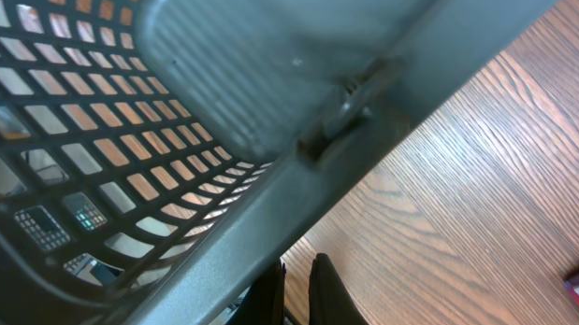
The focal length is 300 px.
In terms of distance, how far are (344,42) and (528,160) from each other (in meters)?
0.21

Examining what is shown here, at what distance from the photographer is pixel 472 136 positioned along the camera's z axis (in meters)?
0.30

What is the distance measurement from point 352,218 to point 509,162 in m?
0.17

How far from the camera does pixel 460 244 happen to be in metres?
0.32

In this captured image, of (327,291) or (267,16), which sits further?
(267,16)

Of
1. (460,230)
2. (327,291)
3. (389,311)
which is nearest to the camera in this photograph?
(327,291)

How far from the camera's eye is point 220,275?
0.08 metres

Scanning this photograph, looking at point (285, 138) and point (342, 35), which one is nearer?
point (342, 35)

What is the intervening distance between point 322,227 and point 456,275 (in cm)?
15.6

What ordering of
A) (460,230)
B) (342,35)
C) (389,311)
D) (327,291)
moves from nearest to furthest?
(327,291) → (342,35) → (460,230) → (389,311)

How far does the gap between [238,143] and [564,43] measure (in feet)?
1.08

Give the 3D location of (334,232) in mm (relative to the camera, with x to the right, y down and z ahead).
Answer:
(53, 82, 357)

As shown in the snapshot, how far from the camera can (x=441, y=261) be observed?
1.085 ft

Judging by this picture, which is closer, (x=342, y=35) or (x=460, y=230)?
(x=342, y=35)

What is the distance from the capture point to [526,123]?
0.29 meters

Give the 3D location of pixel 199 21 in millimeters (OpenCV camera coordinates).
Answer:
(-98, -153, 331)

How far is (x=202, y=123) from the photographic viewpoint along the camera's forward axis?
0.35 m

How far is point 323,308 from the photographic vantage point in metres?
0.06

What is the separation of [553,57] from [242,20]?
0.30 meters

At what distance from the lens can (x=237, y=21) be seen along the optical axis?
0.32 meters

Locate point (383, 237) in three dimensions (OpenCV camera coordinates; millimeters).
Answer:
(106, 85, 343)

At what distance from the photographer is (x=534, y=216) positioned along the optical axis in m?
0.30

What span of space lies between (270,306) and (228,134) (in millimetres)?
299
